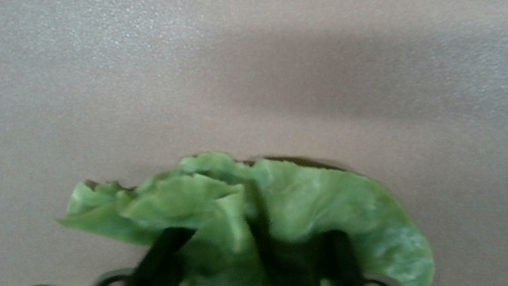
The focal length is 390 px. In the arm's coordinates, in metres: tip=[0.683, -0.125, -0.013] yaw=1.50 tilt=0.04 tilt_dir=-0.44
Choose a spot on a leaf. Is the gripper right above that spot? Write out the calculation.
Leaf: pixel (296, 204)
Going straight down, the gripper lands at: (254, 260)
Error right in the picture ≈ 0.018 m
Error up in the picture ≈ 0.032 m
Picture right, in the arm's axes = (cos(yaw), sin(yaw)) = (cos(1.50), sin(1.50)) = (0.071, 0.997)
Picture up, in the arm's axes = (-sin(yaw), cos(yaw)) = (-0.997, 0.071)
Move = error right × picture right + error up × picture up = 0.018 × (0.071, 0.997) + 0.032 × (-0.997, 0.071) = (-0.031, 0.020) m
New position = tip + move = (0.683, -0.125) + (-0.031, 0.020) = (0.652, -0.105) m
Length of the move = √((-0.031)² + 0.020²) = 0.037 m
Lined up (within 0.02 m)? 0.037 ≥ 0.02, so no
